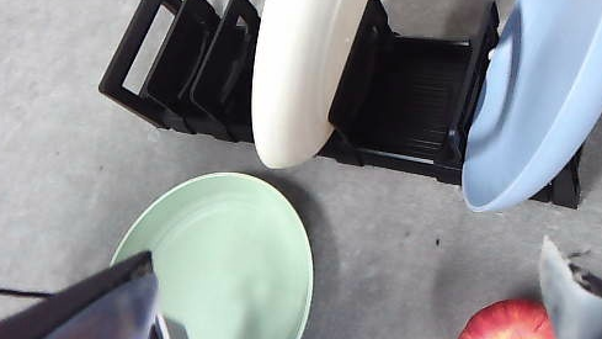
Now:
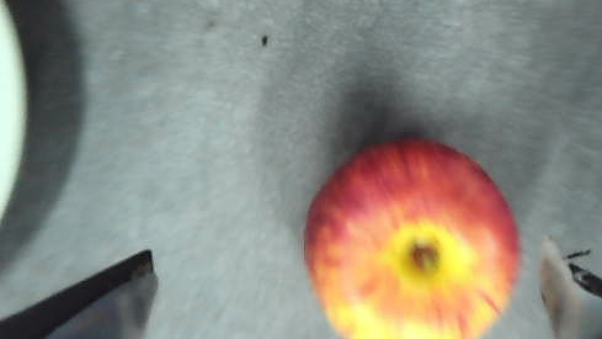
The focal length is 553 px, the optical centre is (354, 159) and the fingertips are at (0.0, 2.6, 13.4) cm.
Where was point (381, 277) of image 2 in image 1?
out of view
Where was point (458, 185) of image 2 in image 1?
[537, 323]
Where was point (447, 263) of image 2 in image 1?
out of view
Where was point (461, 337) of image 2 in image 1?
out of view
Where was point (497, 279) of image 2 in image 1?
out of view
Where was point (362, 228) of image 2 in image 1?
out of view
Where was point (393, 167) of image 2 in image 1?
[498, 312]
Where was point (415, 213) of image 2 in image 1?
[512, 338]
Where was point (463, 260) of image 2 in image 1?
out of view
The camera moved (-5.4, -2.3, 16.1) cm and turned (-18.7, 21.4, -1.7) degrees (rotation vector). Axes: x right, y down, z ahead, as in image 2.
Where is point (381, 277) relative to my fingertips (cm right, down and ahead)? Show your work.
Match in image 1: out of view, so can't triangulate
Depth by eye ~ 16.6 cm
Right of the camera = (x - centre x) * depth / focal length = (381 - 354) * 16.6 / 553 = 0.8 cm
Down from the camera = (y - centre y) * depth / focal length = (277 - 159) * 16.6 / 553 = 3.5 cm
From the fingertips = (right, down, depth) - fingertips = (0.8, 3.5, 16.6) - (0.0, 2.6, 13.4) = (0.8, 0.9, 3.2) cm
Is that point where the fingertips would close? no
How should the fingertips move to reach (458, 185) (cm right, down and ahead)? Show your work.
Match in image 1: (537, 323)
Lens distortion: small
With the camera's turn undone = (537, 323) rotated by (18.7, -21.4, 1.7) degrees = (318, 135)
Disparity in x = 318 - 458 = -140 px
Pixels from centre = 318 - 354 = -36 px
Depth = (focal length * move right - pixels from centre * move ahead) / disparity = (553 * (-5.4) - (-36) * 16.1) / (-140) = (-2986.2 - (-579.6)) / (-140) = -2406.6 / (-140) = 17.2 cm
Right of the camera = (x - centre x) * depth / focal length = (458 - 354) * 17.2 / 553 = 3.2 cm
Down from the camera = (y - centre y) * depth / focal length = (185 - 159) * 17.2 / 553 = 0.8 cm
From the fingertips = (right, down, depth) - fingertips = (3.2, 0.8, 17.2) - (0.0, 2.6, 13.4) = (3.2, -1.8, 3.8) cm
Is that point where the fingertips would close? no
